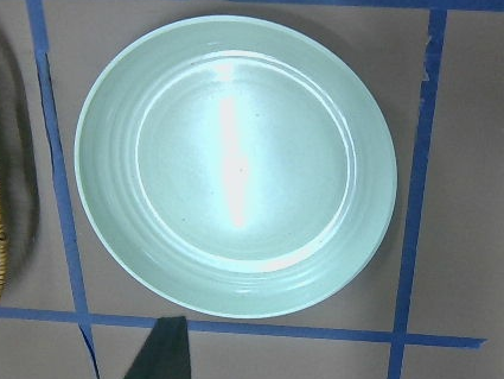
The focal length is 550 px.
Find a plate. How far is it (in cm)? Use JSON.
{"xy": [237, 168], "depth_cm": 35.6}
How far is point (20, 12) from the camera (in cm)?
33.0
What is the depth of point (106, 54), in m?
0.337
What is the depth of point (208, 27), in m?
0.307
